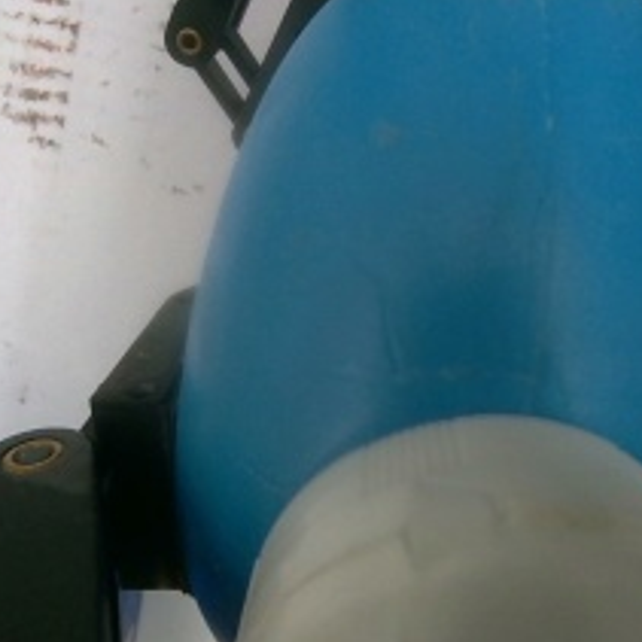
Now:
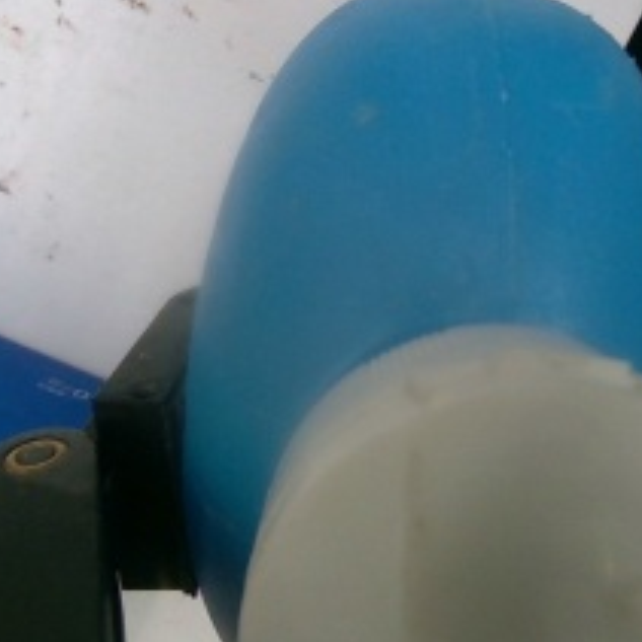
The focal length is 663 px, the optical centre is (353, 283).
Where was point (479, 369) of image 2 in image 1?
moved
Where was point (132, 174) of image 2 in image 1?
[81, 308]
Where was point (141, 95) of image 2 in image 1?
[71, 231]
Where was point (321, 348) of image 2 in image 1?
moved
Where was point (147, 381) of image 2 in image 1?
on the gripper
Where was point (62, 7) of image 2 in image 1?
out of view
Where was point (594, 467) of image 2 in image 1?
out of view
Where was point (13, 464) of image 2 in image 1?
on the gripper
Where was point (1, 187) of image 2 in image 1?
out of view
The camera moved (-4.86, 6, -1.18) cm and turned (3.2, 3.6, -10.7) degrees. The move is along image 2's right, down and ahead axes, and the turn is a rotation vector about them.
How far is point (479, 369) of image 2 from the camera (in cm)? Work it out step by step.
Match in image 1: it moved, so can't triangulate
Depth by eye ≈ 6.2 cm
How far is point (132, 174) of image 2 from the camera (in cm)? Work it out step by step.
Match in image 1: (81, 308)
Lens distortion: small
Corrected for the turn = (81, 308) rotated by (-3.2, -3.6, 10.7) degrees = (27, 290)
Disparity in y = 290 - 174 = 116 px
Pixels from centre = 290 - 283 = 7 px
Depth = (focal length · move down - pixels from centre · move ahead) / disparity = (663 · 6 - 7 · (-1.18)) / 116 = (3978 - (-8.26)) / 116 = 3986.26 / 116 = 34.4 cm
